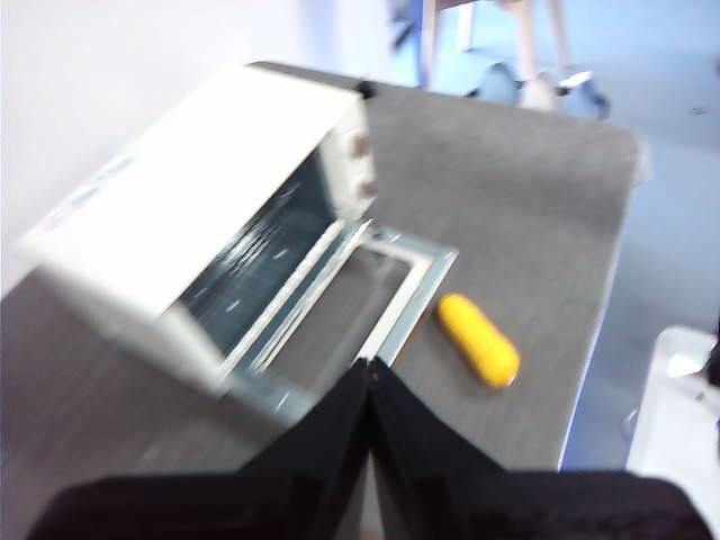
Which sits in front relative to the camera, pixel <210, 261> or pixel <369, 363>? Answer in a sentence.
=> Of pixel <210, 261> and pixel <369, 363>, the lower depth value goes to pixel <369, 363>.
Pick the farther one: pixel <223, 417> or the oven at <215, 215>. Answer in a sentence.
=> Of pixel <223, 417> and the oven at <215, 215>, the camera is farther from pixel <223, 417>.
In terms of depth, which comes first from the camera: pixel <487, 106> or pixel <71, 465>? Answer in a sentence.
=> Weighing pixel <487, 106> against pixel <71, 465> for camera distance, the nearer is pixel <71, 465>.
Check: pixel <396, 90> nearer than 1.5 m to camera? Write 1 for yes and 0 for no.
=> 1
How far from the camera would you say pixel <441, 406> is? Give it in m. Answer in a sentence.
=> The depth at pixel <441, 406> is 0.579 m.
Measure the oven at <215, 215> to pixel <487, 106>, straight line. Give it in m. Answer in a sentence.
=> A straight line from the oven at <215, 215> to pixel <487, 106> would be 0.571 m long.
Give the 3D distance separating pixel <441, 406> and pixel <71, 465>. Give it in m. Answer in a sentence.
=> The distance of pixel <441, 406> from pixel <71, 465> is about 0.430 m.
